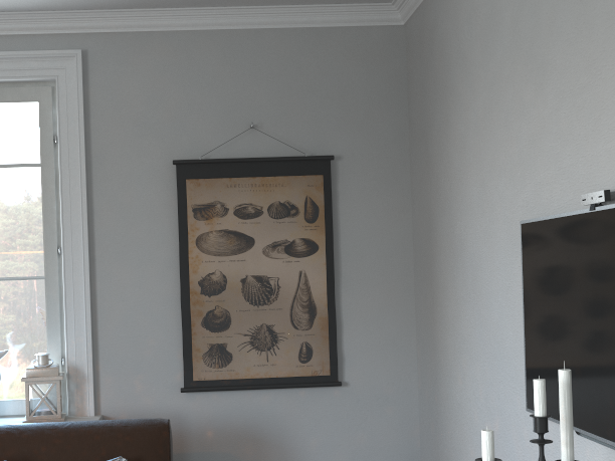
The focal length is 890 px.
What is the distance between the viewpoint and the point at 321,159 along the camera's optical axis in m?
4.41

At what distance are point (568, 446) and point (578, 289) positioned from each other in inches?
22.2

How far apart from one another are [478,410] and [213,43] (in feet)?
7.16

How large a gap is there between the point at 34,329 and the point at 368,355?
1.66 metres

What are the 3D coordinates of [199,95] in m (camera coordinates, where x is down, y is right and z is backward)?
(-0.66, -0.53, -4.40)

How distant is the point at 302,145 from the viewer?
4453 millimetres

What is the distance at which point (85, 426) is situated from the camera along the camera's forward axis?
3.70 meters

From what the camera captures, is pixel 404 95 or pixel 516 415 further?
pixel 404 95

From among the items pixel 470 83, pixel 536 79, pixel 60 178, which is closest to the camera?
pixel 536 79

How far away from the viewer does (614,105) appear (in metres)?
2.35

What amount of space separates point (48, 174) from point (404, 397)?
81.9 inches

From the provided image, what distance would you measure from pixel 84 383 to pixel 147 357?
327mm

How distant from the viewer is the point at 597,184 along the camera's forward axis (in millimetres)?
2452

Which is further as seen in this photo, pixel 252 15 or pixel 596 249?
pixel 252 15

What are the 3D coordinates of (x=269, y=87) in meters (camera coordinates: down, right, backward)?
(-0.70, -0.19, -4.45)

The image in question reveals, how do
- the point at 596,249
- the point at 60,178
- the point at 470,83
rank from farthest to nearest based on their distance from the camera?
the point at 60,178
the point at 470,83
the point at 596,249

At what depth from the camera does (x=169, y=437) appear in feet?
12.2

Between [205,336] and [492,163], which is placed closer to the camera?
[492,163]

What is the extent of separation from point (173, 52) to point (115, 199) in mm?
778

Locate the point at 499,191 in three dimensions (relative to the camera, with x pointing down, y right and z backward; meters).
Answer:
(-0.14, 0.67, -3.21)

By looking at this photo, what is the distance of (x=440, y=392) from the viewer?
13.3ft

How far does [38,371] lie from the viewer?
13.3 ft

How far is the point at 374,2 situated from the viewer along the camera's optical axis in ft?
14.6
